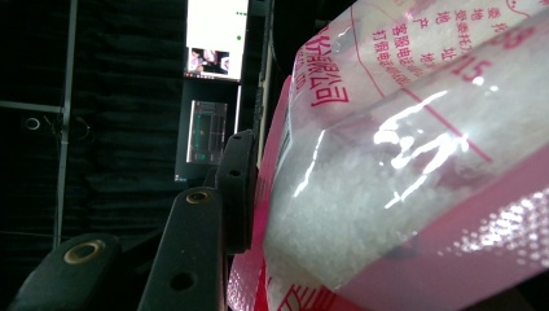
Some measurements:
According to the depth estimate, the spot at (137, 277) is 0.2 ft from the camera.
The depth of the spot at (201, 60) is 5.7 ft.
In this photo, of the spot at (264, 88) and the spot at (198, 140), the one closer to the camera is the spot at (264, 88).
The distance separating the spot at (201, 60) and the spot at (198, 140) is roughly 1.6 ft.
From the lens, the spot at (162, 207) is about 7.3 ft away.
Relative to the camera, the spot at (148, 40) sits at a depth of 6.9 ft.
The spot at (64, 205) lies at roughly 7.1 ft from the camera.
